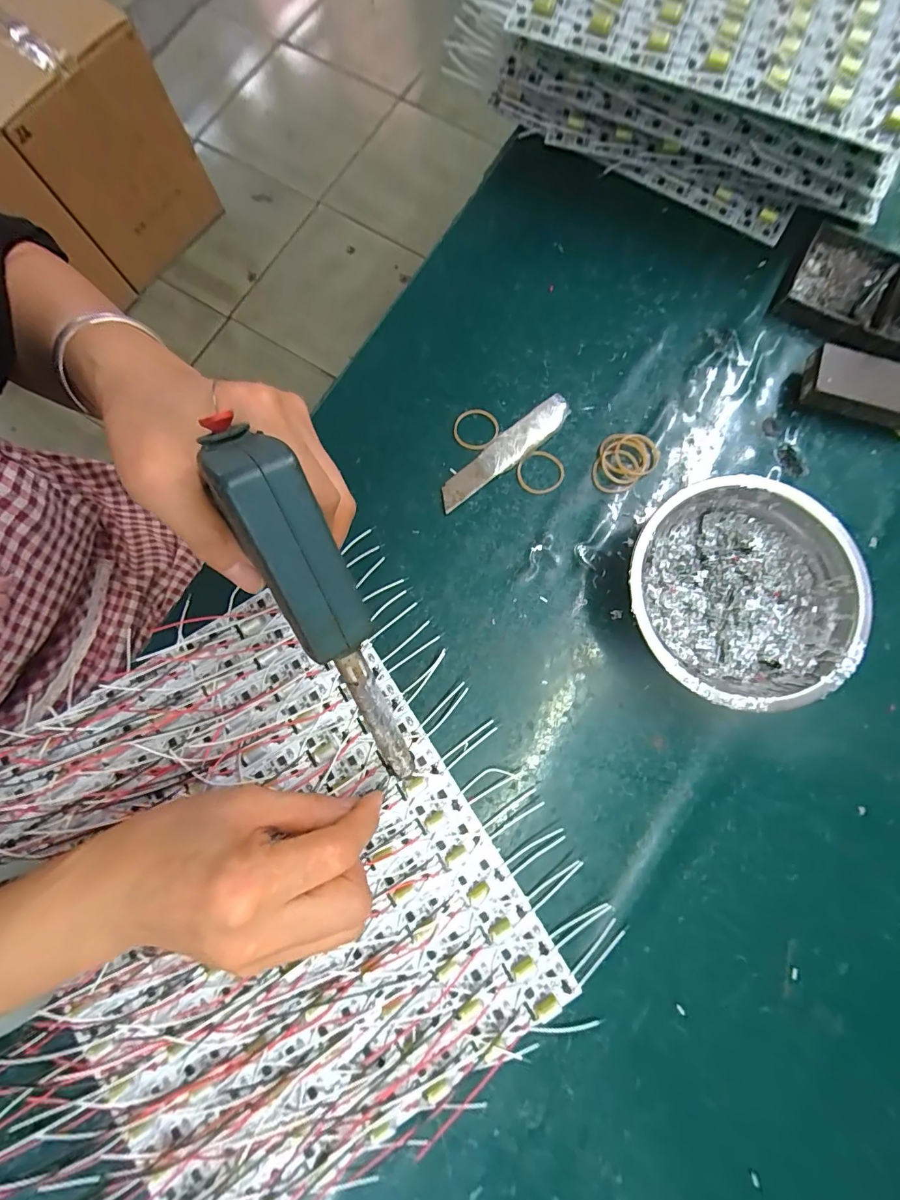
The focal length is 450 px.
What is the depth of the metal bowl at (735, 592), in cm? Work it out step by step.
Opposite edges: (629, 592), (872, 592)
Real size ≈ 14.1 cm
Size in the image = 872 - 629 = 243 px
Depth = focal length × real size / size in the image = 450 × 14.1 / 243 = 26.1 cm
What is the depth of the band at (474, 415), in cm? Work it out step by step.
Opposite edges: (452, 429), (499, 429)
Real size ≈ 3.2 cm
Size in the image = 499 - 452 = 47 px
Depth = focal length × real size / size in the image = 450 × 3.2 / 47 = 30.6 cm
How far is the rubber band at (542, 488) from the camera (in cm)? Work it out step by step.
Opposite edges: (515, 472), (565, 472)
Real size ≈ 3.3 cm
Size in the image = 565 - 515 = 50 px
Depth = focal length × real size / size in the image = 450 × 3.3 / 50 = 29.7 cm
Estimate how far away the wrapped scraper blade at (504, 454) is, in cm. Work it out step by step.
Opposite edges: (442, 501), (567, 403)
Real size ≈ 10.5 cm
Size in the image = √((567 - 442)² + (501 - 403)²) = 159 px
Depth = focal length × real size / size in the image = 450 × 10.5 / 159 = 29.7 cm
